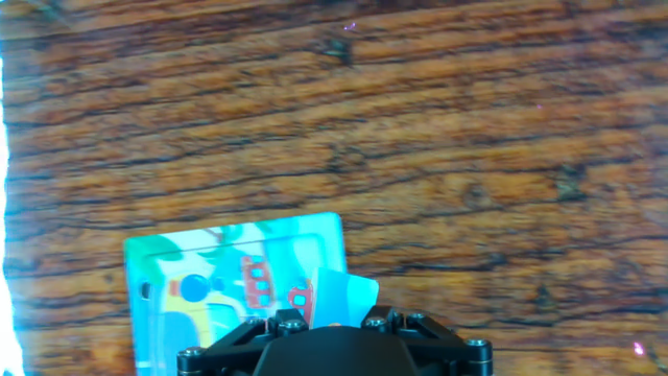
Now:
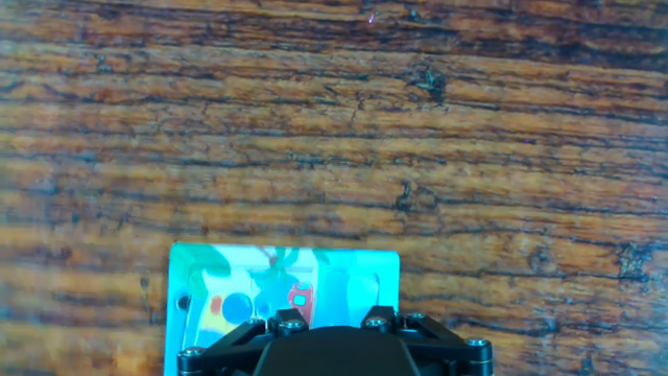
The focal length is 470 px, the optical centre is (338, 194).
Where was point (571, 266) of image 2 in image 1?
[506, 197]
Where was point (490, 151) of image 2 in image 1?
[405, 102]
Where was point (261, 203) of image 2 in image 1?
[202, 188]
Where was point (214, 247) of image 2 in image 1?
[163, 235]
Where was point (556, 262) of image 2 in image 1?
[491, 195]
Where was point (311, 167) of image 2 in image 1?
[241, 148]
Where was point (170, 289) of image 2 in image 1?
[131, 280]
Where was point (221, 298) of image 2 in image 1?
[178, 280]
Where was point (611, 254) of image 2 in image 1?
[545, 179]
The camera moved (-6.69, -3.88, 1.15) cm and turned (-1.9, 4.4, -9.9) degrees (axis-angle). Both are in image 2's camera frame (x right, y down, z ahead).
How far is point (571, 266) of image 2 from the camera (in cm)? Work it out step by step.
Same point in image 1: (506, 197)
Lens distortion: small
Without the rotation = (506, 197) rotated by (1.9, -4.4, 9.9) degrees = (465, 207)
Disparity in x = 465 - 571 = -106 px
Pixels from centre = 465 - 338 = 127 px
Depth = (focal length × move right - pixels from centre × move ahead) / disparity = (470 × (-6.69) - 127 × 1.15) / (-106) = (-3144.3 - 146.05) / (-106) = -3290.35 / (-106) = 31.0 cm
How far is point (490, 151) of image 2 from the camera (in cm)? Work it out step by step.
Same point in image 1: (405, 102)
Lens distortion: small
Without the rotation = (405, 102) rotated by (1.9, -4.4, 9.9) degrees = (385, 96)
Disparity in x = 385 - 490 = -105 px
Pixels from centre = 385 - 338 = 47 px
Depth = (focal length × move right - pixels from centre × move ahead) / disparity = (470 × (-6.69) - 47 × 1.15) / (-105) = (-3144.3 - 54.05) / (-105) = -3198.35 / (-105) = 30.5 cm
